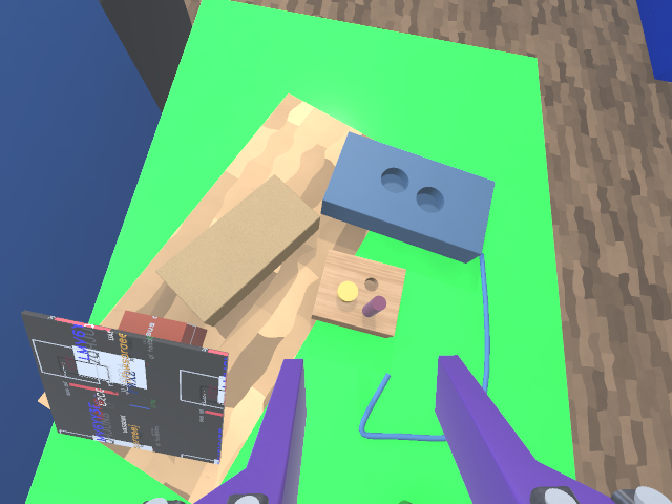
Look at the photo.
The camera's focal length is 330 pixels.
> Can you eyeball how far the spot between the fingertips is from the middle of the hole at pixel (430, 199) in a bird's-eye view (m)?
0.246 meters
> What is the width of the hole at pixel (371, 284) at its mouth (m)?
0.017 meters
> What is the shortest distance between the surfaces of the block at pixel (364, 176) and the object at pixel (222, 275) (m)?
0.018 meters
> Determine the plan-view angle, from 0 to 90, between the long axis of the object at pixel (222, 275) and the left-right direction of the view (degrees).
46 degrees
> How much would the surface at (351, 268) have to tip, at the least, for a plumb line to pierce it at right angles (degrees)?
0 degrees
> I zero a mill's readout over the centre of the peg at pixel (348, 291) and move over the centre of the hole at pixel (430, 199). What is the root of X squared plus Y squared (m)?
0.164 meters
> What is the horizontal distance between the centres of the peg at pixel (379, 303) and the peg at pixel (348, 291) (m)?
0.032 meters
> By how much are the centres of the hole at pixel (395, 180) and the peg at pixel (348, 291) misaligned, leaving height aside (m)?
0.162 meters
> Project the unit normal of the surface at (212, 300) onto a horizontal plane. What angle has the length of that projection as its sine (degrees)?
0 degrees
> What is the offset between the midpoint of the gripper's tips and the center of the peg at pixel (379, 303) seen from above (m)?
0.081 meters
